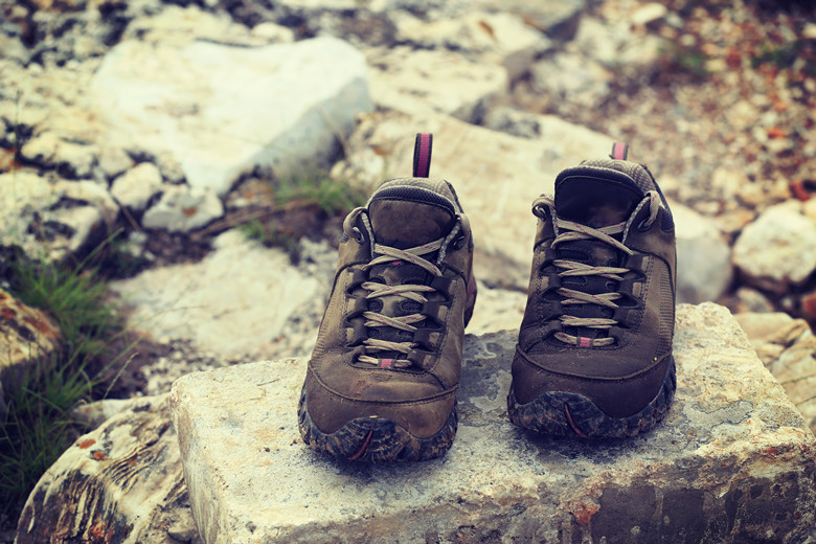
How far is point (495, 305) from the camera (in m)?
3.314
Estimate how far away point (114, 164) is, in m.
3.527
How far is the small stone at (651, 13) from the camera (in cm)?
571.5
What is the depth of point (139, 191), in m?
3.486
